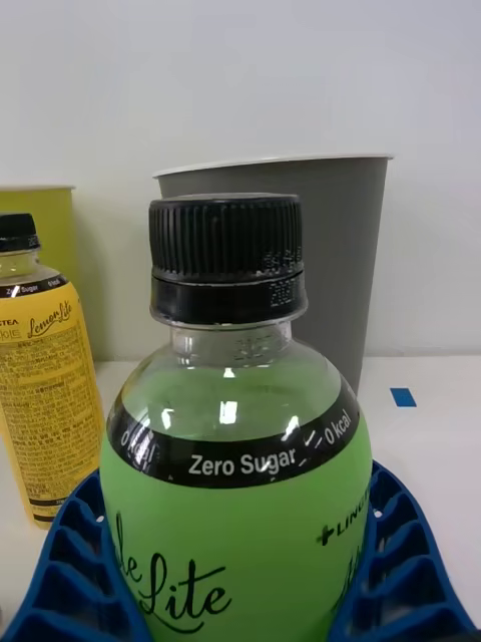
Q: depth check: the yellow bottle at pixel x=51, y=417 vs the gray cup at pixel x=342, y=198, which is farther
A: Farther: the gray cup
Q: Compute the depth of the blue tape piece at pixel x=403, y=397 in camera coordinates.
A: Roughly 15.8 inches.
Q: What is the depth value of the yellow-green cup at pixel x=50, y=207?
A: Roughly 14.9 inches from the viewpoint.
